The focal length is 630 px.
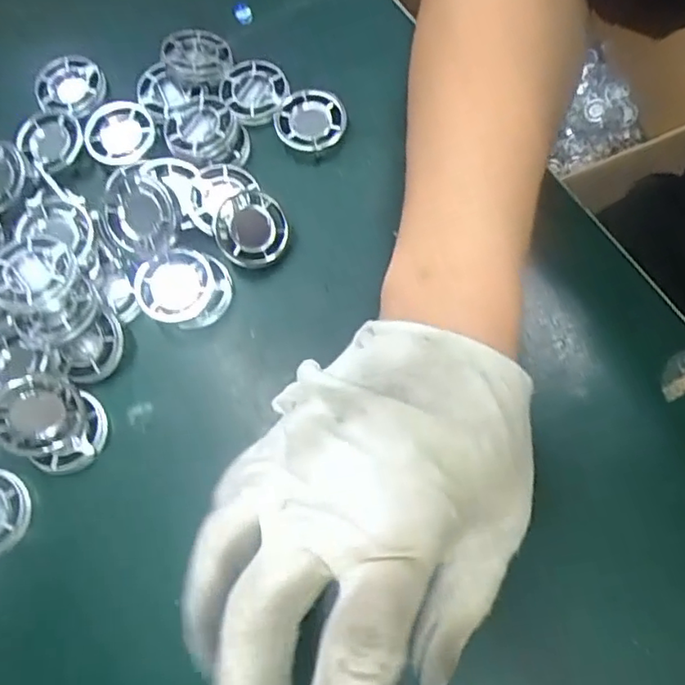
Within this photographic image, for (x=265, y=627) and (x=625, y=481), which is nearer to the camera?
(x=265, y=627)

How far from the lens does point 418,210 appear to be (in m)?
0.266

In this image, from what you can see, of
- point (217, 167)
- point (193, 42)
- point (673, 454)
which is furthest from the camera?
point (193, 42)

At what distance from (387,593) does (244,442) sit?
0.168m

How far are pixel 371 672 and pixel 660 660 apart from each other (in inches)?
7.67

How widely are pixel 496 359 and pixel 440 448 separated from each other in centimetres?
4.4

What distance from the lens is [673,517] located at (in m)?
0.295

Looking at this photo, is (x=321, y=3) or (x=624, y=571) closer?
(x=624, y=571)

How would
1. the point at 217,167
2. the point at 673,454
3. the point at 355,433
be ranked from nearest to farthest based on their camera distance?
the point at 355,433 < the point at 673,454 < the point at 217,167

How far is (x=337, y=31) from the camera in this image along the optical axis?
0.382m

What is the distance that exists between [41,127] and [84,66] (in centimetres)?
4.6

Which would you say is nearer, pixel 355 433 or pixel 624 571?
pixel 355 433

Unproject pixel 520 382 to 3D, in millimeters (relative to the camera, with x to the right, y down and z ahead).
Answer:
(64, 15, 226)

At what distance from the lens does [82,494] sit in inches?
12.25

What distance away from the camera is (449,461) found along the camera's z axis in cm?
19.4

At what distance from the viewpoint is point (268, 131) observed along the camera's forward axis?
0.350 m

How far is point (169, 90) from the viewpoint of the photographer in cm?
36.5

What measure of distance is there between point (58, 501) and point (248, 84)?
245 millimetres

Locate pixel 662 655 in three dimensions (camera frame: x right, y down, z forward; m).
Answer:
(0.148, 0.145, 0.289)

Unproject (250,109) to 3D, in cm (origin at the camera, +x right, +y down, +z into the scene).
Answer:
(-5.1, -13.0, 34.8)

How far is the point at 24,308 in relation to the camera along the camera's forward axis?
283 mm

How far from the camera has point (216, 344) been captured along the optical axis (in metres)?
0.316
